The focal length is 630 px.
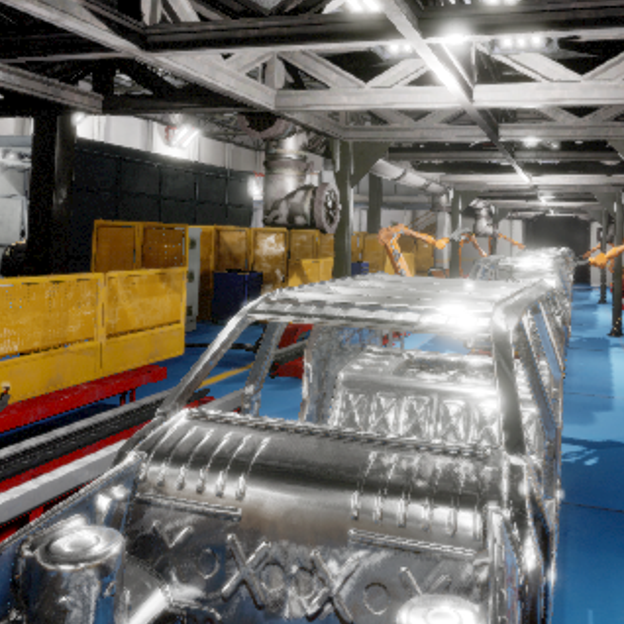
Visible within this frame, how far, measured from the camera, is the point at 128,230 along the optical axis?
1175cm

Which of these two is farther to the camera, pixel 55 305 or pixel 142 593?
pixel 55 305

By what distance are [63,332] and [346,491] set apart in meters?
7.33

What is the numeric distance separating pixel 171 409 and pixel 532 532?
1.64m

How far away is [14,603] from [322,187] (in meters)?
5.27

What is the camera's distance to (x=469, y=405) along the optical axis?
478 cm

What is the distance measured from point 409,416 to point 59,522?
2.89 metres

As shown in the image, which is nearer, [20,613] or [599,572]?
[20,613]

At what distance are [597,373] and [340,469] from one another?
8.99 meters

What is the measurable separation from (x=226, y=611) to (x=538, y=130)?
20.6ft

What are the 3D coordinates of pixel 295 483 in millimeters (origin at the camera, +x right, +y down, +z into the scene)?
(-44, 636, 2570)

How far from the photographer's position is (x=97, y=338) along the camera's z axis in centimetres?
954

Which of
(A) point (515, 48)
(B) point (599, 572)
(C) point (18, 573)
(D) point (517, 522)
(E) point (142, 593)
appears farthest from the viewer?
(A) point (515, 48)

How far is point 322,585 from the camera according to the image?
2.48 meters

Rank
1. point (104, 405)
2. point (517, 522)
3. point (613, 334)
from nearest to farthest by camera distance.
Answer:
point (517, 522) → point (104, 405) → point (613, 334)

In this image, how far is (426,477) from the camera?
244 centimetres

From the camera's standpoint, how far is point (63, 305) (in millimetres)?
8913

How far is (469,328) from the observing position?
9.50ft

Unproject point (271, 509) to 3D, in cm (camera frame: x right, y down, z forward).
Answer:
(-13, 73, 258)

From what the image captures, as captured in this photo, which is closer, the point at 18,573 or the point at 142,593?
the point at 18,573

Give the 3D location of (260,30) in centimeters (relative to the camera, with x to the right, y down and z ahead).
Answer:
(-34, -189, 404)

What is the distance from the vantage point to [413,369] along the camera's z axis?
5.69 m

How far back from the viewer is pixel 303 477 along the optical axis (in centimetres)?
257
